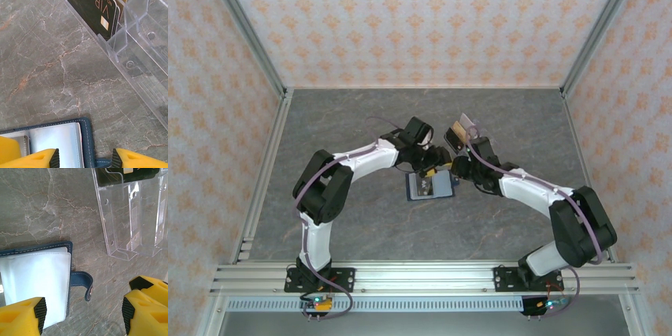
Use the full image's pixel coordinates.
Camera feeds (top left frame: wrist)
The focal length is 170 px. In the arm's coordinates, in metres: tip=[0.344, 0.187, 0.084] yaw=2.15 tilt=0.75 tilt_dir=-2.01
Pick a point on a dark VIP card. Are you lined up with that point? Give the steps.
Dark VIP card: pixel (94, 10)
Going straight down, the gripper lands at: (117, 142)
Gap right in the picture: about -0.007 m
Gap up in the picture: about 0.115 m
Picture right, in the arm's axes = (cos(yaw), sin(yaw)) = (cos(2.15), sin(2.15)) = (-0.547, 0.837)
Picture up, in the arm's axes = (-sin(yaw), cos(yaw)) = (-0.837, -0.547)
Move = gap right * picture right + gap up * picture up = -0.007 * (-0.547, 0.837) + 0.115 * (-0.837, -0.547) = (-0.092, -0.069) m
Target = tip + move = (0.344, 0.187) + (-0.092, -0.069) = (0.252, 0.118) m
Length of the move = sqrt((-0.092)^2 + (-0.069)^2) = 0.115 m
Lined up (within 0.02 m)? 0.115 >= 0.02, so no
